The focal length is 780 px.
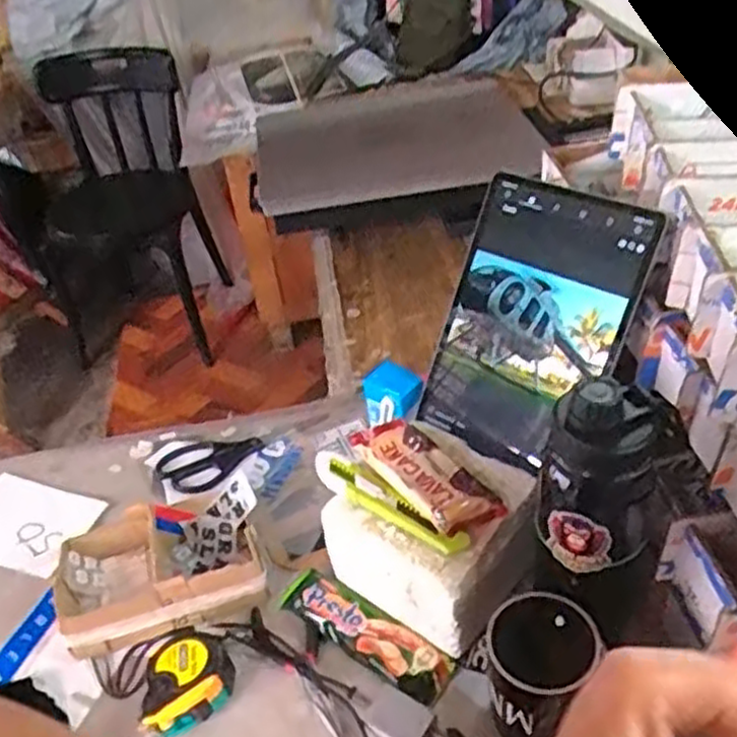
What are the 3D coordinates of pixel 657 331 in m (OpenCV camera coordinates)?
(0.230, -0.029, 0.618)

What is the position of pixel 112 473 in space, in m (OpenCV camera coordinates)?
(-0.292, 0.120, 0.885)

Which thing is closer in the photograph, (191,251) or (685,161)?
(685,161)

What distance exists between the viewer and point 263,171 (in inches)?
51.31

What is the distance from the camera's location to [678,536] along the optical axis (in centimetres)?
57.5

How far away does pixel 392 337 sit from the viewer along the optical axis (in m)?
1.101

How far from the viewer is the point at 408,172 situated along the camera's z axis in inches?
55.57

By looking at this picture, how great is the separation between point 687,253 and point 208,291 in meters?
2.166

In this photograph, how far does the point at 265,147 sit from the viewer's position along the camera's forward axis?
1317 mm

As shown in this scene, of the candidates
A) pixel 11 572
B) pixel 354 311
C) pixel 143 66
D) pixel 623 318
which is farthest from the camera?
pixel 143 66

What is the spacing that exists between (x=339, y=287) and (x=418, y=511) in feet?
1.973

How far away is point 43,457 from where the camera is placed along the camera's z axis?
0.919 m

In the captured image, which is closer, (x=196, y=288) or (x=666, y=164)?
(x=666, y=164)

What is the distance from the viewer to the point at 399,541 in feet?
2.075

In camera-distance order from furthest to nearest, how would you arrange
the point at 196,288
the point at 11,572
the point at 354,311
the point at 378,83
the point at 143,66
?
the point at 196,288 > the point at 143,66 > the point at 378,83 > the point at 354,311 > the point at 11,572

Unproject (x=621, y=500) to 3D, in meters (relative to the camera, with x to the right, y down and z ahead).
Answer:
(0.171, 0.089, 0.525)

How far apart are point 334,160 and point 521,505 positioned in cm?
88.7

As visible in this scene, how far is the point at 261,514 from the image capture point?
30.89 inches

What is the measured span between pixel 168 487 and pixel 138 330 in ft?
5.761

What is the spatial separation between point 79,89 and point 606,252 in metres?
2.139

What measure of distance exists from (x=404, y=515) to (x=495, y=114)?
3.141 ft

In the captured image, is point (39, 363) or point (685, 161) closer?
point (685, 161)

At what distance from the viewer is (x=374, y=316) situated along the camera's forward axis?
1.126 meters
